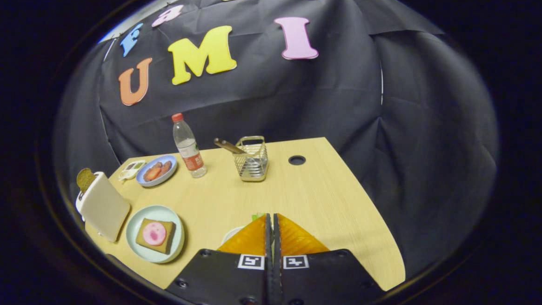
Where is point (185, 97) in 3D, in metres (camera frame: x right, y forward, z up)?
(-0.433, 0.618, 0.316)

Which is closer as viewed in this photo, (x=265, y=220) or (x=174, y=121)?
(x=265, y=220)

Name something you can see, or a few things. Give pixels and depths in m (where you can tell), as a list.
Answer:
- pale green plate (137, 249)
- white toaster (104, 206)
- wooden table (318, 198): 0.322 m
- red cap (177, 117): 0.351 m
- leafy greens (258, 215)
- utensil (252, 161): 0.426 m

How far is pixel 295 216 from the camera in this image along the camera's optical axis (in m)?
0.285

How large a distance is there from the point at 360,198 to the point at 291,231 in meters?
0.275

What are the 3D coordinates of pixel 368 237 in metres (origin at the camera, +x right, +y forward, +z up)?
(0.182, 0.190, -0.188)

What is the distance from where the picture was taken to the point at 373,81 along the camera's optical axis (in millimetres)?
557

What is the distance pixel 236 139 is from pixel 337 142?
54.7 centimetres

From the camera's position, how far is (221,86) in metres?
0.610

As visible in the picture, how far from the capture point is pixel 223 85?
0.608 m

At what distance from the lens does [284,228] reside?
4.37 inches

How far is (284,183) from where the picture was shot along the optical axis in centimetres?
39.3

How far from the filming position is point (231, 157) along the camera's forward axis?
567 millimetres

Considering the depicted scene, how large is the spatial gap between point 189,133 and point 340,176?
1.504 feet

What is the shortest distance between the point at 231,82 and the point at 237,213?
0.612 metres

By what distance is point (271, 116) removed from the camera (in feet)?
2.288

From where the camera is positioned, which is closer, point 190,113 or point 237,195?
point 237,195

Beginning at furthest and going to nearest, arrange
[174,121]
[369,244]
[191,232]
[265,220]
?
[174,121] → [191,232] → [369,244] → [265,220]
